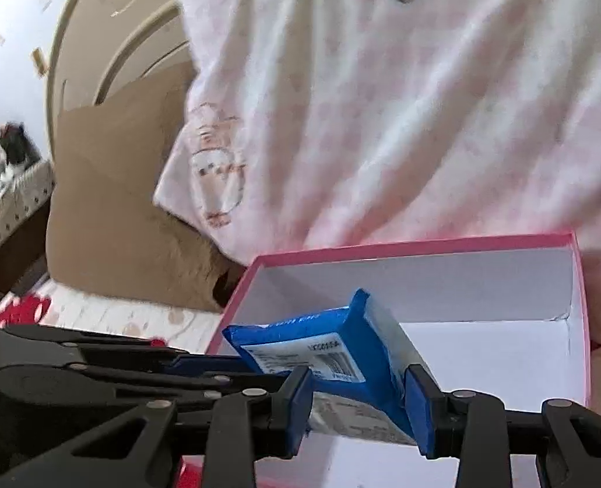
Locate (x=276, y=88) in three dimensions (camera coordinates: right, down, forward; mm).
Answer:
(-24, -140, 372)

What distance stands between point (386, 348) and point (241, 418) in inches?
2.59

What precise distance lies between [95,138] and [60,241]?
21.7 cm

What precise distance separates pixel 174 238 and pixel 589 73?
483 millimetres

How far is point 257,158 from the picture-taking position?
413 mm

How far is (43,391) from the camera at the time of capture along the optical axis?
12.0 cm

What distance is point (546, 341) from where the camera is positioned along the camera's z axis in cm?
31.1

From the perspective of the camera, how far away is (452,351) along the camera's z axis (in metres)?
0.347

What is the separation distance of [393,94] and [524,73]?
0.354 feet

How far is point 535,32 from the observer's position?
9.55 inches

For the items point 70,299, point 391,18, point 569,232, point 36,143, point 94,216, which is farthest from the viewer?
point 36,143

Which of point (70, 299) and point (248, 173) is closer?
point (248, 173)

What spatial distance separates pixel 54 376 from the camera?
0.134 m

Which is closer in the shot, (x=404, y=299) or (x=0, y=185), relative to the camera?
(x=404, y=299)

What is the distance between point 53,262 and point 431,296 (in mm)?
736

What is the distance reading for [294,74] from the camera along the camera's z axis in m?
0.362

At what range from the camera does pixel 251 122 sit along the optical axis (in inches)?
15.78

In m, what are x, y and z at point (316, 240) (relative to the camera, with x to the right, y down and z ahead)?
(0.016, -0.003, 0.429)

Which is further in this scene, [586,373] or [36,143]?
[36,143]

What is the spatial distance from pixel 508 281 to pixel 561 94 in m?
0.152

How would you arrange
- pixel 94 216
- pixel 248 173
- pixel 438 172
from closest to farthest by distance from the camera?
pixel 438 172, pixel 248 173, pixel 94 216

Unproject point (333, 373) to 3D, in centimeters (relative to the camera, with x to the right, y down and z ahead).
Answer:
(1.1, 4.4, 14.3)

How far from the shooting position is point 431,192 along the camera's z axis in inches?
13.75
